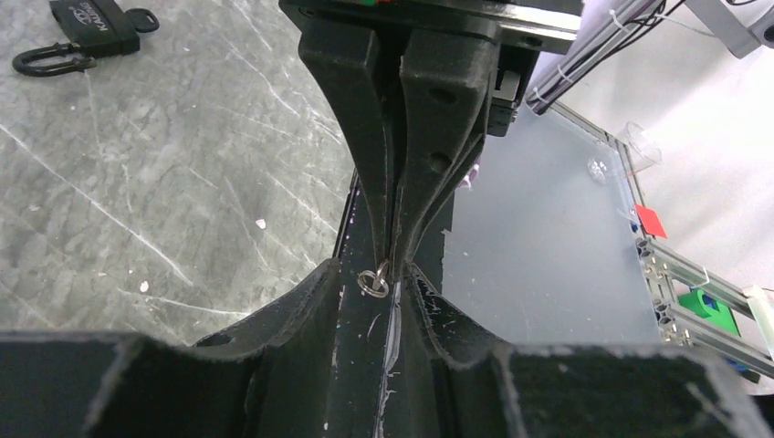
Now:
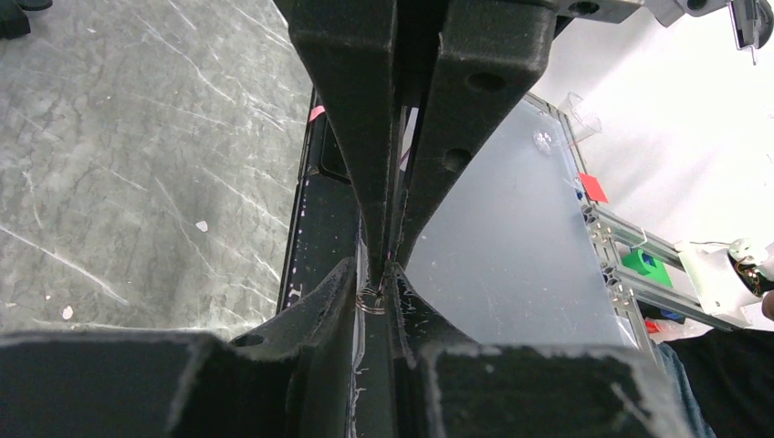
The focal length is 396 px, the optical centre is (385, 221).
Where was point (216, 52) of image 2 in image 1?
[287, 70]
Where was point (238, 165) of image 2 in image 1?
[297, 172]
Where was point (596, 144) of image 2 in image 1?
[659, 177]
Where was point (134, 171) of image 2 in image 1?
[208, 170]
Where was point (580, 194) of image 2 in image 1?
[636, 227]
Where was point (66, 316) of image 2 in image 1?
[142, 289]
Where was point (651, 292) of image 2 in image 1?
[710, 337]
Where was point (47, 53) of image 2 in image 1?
[150, 67]
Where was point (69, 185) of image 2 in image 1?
[156, 179]
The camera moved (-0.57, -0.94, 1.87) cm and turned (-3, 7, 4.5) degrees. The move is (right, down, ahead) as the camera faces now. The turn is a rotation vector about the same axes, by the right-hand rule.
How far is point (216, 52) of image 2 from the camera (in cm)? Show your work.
Match in image 1: (287, 70)
Lens distortion: small
Corrected for the turn = (287, 70) rotated by (3, -7, -4.5) degrees = (218, 50)
Disparity in x = 218 - 216 = 2 px, too small to triangulate
Depth ≈ 42.7 cm
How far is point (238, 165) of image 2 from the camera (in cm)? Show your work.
Match in image 1: (297, 172)
Lens distortion: small
Corrected for the turn = (297, 172) rotated by (3, -7, -4.5) degrees = (239, 158)
Disparity in y = 158 - 165 = -7 px, too small to triangulate
Depth ≈ 37.2 cm
